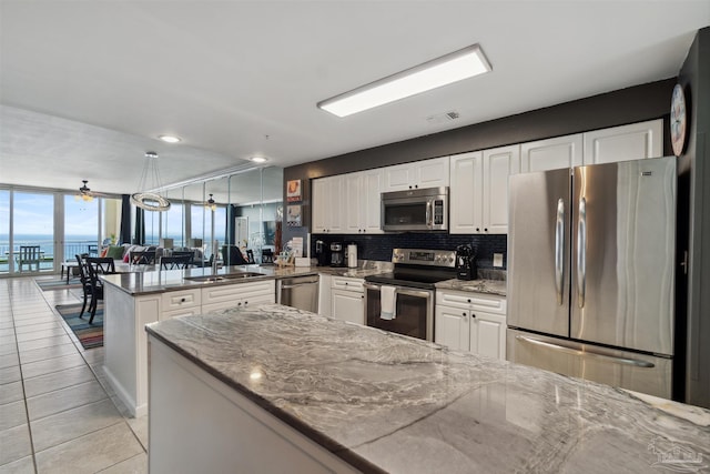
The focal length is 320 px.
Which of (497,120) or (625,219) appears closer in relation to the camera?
(625,219)

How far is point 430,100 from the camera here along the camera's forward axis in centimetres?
247

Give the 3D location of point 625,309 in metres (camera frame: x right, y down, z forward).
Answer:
(1.54, 0.41, 1.83)

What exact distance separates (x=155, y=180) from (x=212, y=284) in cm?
635

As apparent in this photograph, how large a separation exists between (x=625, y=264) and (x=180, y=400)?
92.0 inches

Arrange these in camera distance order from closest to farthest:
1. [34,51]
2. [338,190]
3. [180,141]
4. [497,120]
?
[34,51]
[497,120]
[180,141]
[338,190]

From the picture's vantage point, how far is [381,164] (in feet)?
12.3

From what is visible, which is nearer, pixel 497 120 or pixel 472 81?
pixel 472 81

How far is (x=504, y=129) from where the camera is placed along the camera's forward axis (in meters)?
2.81

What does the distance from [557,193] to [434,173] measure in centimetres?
135

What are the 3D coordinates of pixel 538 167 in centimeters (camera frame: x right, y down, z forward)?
(150, -57, 262)

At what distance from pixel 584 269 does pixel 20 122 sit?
5.83 metres

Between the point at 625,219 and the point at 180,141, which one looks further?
the point at 180,141

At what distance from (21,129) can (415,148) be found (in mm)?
4862

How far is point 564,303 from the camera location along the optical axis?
2039 mm

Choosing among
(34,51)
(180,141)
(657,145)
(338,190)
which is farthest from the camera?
(338,190)

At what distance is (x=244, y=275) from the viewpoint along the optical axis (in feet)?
11.5

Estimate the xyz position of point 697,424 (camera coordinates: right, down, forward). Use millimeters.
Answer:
(741, 406, 694)

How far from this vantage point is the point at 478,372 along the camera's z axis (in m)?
0.96

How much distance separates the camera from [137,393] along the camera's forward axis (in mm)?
2338

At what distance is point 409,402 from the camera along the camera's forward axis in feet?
2.54

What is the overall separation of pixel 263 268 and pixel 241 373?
3.26m

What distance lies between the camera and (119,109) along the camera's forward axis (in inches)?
102
